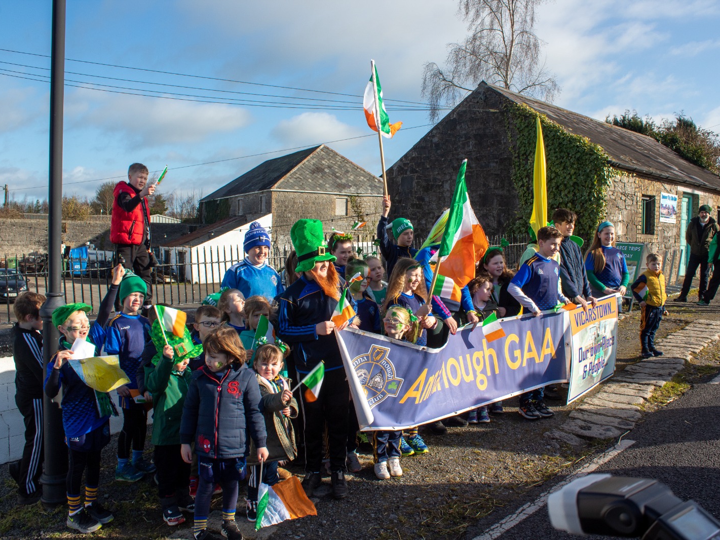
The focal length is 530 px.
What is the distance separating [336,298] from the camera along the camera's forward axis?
4.16 meters

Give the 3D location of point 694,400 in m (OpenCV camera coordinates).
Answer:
(3.70, 1.45, 5.72)

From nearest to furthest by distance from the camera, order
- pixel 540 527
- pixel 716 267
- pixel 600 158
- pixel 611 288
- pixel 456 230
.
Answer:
pixel 540 527 → pixel 456 230 → pixel 611 288 → pixel 716 267 → pixel 600 158

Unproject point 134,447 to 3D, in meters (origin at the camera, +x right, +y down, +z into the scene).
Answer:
(-1.94, 1.53, 4.59)

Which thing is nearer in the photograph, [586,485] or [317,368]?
[586,485]

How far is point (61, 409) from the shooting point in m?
4.01

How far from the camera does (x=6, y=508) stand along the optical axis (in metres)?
4.07

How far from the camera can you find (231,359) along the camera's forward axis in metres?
3.49

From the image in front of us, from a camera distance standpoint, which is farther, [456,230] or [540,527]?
[456,230]

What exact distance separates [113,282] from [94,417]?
1412mm

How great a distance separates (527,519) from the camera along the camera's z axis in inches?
138

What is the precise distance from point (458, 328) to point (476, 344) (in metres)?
0.26

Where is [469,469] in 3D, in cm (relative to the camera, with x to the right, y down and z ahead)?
(91, 166, 434)

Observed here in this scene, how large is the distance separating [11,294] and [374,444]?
7.59m

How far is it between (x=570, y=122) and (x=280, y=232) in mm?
22900

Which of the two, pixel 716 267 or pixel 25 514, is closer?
pixel 25 514

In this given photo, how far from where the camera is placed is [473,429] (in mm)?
5212

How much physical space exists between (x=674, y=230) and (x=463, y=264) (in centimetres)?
1496

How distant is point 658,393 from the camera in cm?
601

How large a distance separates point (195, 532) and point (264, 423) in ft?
2.57

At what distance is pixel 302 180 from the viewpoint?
37948 mm

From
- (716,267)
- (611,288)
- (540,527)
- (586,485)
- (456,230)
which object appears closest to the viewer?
(586,485)

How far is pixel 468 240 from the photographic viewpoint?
5.15 metres
